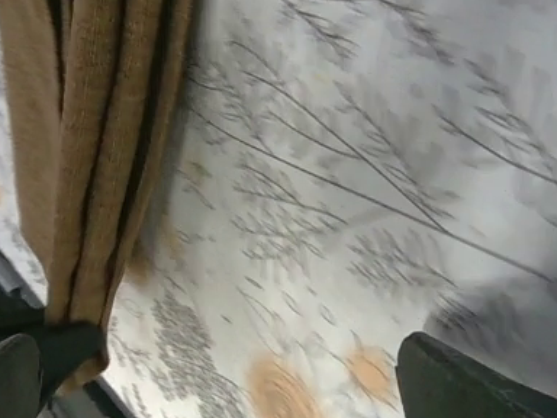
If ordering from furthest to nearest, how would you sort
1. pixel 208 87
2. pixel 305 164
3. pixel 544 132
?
pixel 208 87, pixel 305 164, pixel 544 132

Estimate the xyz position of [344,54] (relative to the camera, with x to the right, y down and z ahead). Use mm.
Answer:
(15, -35, 150)

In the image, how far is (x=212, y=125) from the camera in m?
0.200

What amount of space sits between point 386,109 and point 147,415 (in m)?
0.245

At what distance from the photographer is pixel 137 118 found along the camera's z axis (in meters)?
0.198

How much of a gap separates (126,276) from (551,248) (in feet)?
0.687

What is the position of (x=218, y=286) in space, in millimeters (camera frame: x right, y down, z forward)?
(-22, 28, 226)

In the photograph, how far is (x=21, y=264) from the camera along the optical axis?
43.9cm

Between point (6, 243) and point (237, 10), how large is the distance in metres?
0.350

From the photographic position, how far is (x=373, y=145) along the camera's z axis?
15.1 centimetres

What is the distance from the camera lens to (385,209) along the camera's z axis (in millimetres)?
154

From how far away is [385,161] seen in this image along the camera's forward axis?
15.0 cm

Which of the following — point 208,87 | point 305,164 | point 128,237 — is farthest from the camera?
point 128,237

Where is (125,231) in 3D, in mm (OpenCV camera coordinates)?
(-55, 8, 222)

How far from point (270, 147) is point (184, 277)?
8.5 cm

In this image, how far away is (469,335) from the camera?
0.144 metres

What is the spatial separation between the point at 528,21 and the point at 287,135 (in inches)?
2.82

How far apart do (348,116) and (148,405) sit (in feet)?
0.734

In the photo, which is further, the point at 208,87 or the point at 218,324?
the point at 218,324

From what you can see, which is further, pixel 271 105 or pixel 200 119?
pixel 200 119

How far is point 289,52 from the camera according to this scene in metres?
0.164

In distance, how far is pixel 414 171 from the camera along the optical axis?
0.144 m

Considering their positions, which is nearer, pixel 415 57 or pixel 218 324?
pixel 415 57
